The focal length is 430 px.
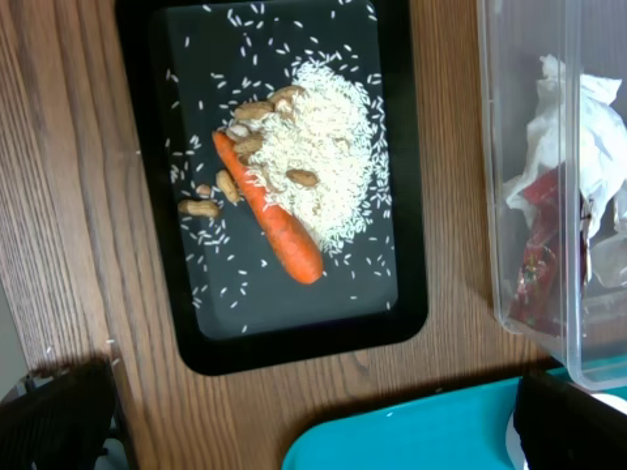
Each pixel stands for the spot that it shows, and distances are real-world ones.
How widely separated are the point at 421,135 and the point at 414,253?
0.315ft

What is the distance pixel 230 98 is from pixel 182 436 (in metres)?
0.27

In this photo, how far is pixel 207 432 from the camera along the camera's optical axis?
352mm

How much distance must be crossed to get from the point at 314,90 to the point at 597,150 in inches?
8.69

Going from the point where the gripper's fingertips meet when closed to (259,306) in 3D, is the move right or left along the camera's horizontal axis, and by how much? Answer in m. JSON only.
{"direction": "left", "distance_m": 0.043}

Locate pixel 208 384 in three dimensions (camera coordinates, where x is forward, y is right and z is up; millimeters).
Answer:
(344, -85, -122)

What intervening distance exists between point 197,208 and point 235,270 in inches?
2.21

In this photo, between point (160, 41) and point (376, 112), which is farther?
point (376, 112)

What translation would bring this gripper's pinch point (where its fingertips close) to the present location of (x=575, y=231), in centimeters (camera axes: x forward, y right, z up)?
(16.6, 16.3, 3.6)

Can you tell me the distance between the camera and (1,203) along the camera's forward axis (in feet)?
0.96

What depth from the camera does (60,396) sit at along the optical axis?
0.08 metres

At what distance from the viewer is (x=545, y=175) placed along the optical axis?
304 millimetres

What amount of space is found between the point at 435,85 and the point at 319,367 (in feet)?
0.81

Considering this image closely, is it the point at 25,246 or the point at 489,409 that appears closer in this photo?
the point at 25,246

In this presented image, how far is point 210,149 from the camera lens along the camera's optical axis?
308 millimetres

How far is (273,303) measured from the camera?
340mm

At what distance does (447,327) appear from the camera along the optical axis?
0.37m

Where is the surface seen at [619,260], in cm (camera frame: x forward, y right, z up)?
(34.5, 25.3, -2.1)

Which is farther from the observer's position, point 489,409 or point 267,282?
point 489,409

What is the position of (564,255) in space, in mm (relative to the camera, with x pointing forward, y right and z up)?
(266, 160, -13)

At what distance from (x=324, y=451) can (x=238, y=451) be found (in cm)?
7.6

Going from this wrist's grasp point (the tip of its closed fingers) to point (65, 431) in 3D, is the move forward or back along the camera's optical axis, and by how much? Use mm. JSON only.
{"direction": "back", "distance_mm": 17}

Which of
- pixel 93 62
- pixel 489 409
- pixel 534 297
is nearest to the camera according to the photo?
pixel 93 62

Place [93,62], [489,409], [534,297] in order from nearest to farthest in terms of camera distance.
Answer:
[93,62] → [534,297] → [489,409]

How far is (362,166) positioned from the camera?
1.077ft

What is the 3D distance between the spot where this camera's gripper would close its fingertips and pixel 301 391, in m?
0.28

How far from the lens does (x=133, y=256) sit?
12.41 inches
